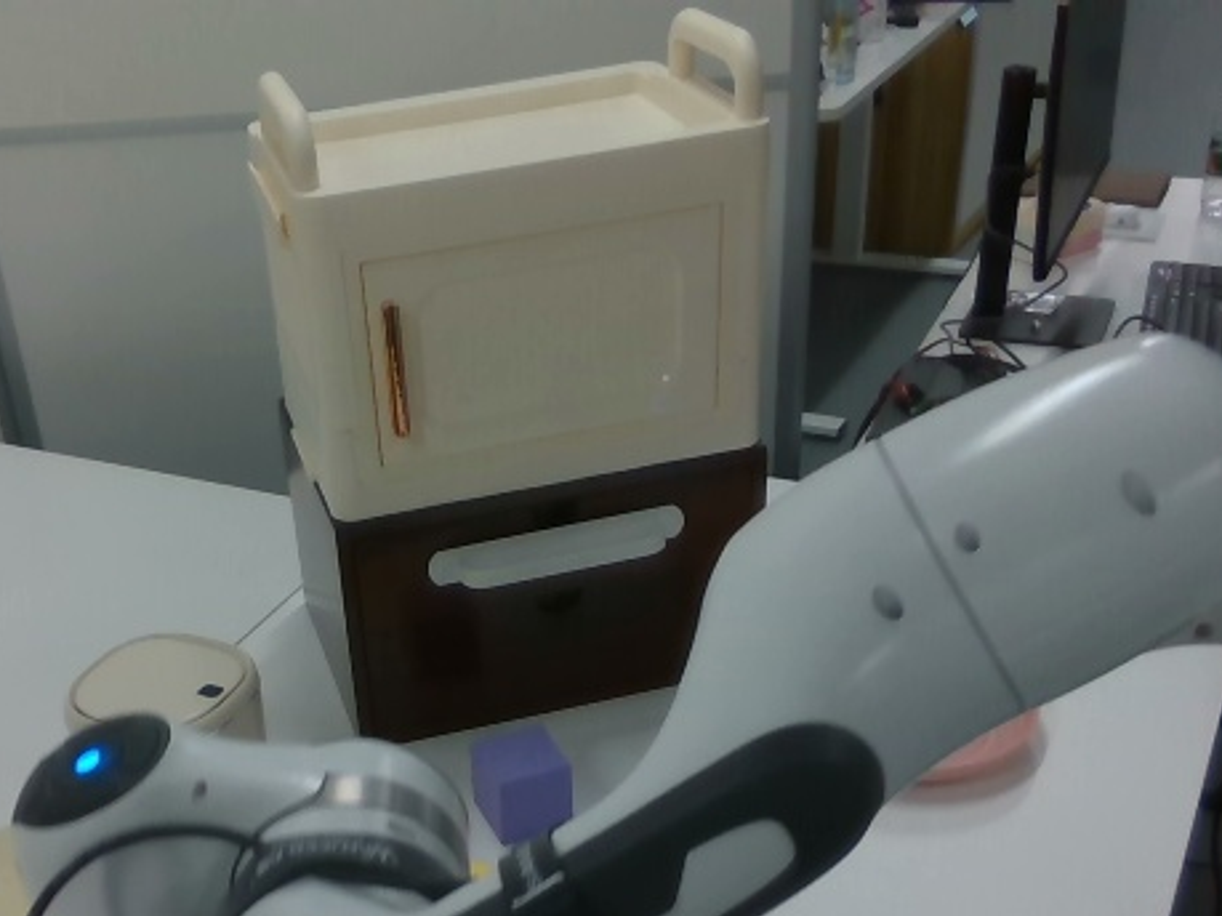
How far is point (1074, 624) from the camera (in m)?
0.52
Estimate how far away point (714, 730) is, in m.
0.53
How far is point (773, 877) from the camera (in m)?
0.53
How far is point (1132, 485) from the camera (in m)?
0.51
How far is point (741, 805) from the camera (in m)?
0.52
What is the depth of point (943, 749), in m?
0.55
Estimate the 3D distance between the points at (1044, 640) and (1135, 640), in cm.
3.4
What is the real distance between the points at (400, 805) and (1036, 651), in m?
0.24
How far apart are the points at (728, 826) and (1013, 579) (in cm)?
12.0
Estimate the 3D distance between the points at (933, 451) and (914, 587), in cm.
4.8
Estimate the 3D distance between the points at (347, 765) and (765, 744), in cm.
18.5
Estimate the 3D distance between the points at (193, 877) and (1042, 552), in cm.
32.8
